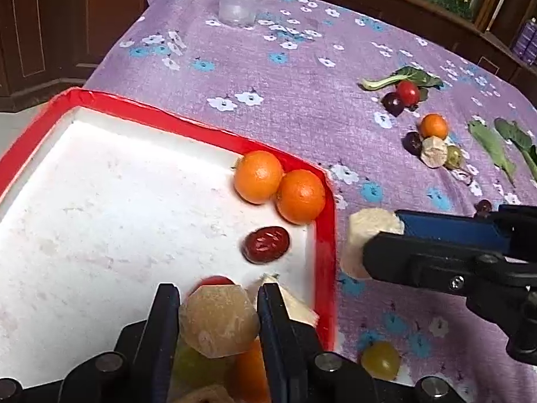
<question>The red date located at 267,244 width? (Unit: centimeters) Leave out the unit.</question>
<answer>2.1</answer>
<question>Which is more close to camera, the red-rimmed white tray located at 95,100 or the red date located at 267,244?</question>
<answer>red date</answer>
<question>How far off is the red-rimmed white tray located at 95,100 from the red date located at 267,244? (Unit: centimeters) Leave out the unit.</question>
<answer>15.8</answer>
